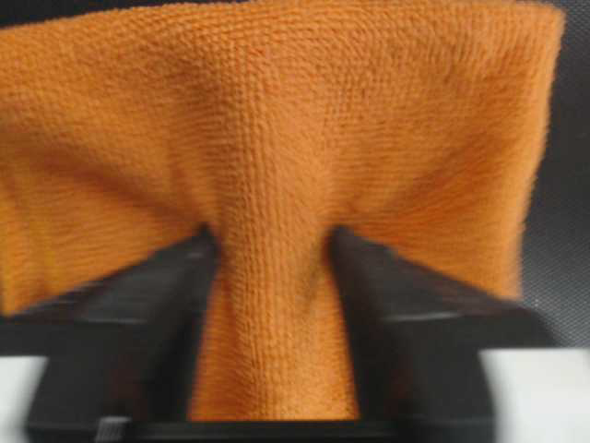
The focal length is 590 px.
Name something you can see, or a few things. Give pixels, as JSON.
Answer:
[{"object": "orange towel", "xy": [268, 232]}]

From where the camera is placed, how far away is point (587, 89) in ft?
0.506

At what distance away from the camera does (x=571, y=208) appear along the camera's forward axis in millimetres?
162

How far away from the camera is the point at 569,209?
0.162m

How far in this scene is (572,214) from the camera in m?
0.162

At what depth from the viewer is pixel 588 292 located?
6.46 inches
